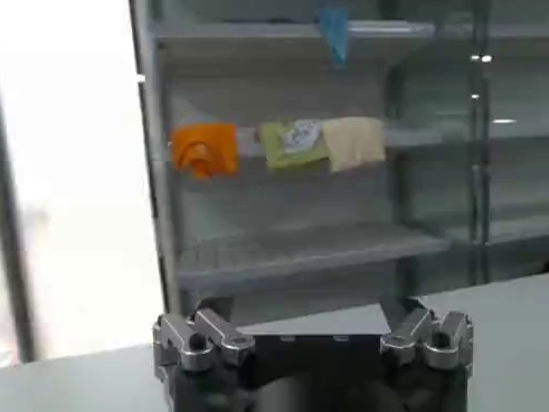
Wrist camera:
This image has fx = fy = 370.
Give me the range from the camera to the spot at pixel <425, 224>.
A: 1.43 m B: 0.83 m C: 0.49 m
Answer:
A
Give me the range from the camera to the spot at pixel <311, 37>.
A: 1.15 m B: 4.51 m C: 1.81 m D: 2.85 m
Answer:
A
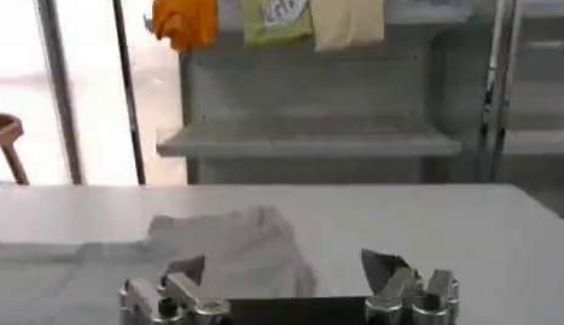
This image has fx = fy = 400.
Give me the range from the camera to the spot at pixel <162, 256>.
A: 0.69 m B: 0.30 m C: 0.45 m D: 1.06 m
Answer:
C
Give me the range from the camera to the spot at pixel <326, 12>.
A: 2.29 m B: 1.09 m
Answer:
B
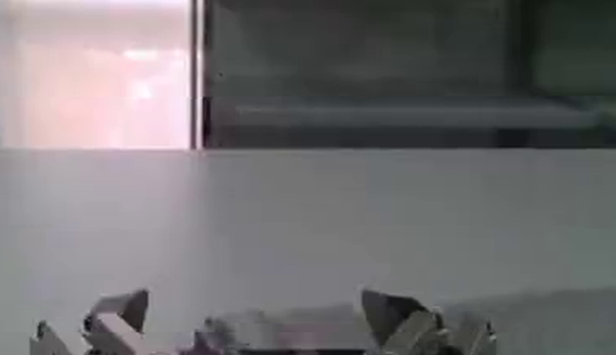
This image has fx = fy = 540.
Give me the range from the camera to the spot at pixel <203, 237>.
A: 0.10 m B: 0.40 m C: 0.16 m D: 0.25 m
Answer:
B
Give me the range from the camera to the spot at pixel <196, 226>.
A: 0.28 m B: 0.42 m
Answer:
B
